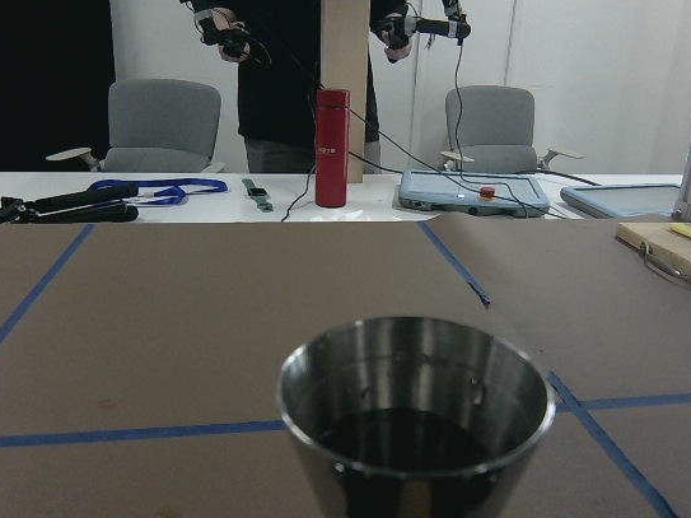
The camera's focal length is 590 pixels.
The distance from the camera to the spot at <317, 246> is 67 cm.
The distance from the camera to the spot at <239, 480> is 33 cm.
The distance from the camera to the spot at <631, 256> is 67 cm.
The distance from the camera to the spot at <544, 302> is 55 cm.
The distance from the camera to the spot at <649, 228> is 71 cm.
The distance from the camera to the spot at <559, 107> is 275 cm.
